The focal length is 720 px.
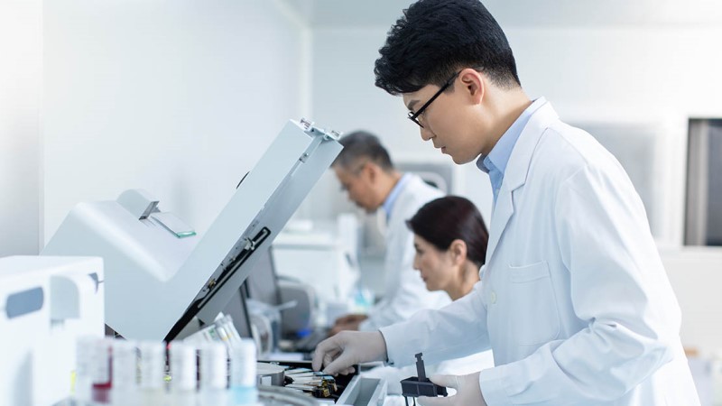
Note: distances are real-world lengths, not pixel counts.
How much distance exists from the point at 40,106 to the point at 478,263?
1.54 meters

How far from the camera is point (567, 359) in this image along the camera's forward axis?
132 cm

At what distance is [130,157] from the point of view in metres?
2.01

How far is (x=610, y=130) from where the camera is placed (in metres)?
5.48

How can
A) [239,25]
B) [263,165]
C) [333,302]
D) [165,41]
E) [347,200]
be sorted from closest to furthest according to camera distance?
[263,165] → [165,41] → [239,25] → [333,302] → [347,200]

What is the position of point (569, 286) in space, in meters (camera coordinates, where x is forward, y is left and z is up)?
(1.43, -0.42, -0.17)

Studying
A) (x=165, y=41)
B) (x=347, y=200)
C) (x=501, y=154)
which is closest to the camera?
(x=501, y=154)

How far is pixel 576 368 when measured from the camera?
132 centimetres

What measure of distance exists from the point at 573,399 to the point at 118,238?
91cm

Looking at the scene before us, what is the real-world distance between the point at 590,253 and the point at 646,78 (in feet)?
15.2

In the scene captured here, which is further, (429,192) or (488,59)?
(429,192)

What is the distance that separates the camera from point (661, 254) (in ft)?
17.8

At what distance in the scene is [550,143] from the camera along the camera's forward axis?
1.49 m

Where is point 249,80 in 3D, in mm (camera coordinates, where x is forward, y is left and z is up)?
(3404, 530, 582)

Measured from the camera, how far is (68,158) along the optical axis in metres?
1.67

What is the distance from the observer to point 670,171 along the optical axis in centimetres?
542

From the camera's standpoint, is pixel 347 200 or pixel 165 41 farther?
pixel 347 200

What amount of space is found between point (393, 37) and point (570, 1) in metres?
3.33

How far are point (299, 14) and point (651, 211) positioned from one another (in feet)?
9.88

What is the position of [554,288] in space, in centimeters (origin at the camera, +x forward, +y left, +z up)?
(144, -39, -17)

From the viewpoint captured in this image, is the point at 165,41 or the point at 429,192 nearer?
the point at 165,41

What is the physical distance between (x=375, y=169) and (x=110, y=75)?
1931 millimetres

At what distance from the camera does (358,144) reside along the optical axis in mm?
3617
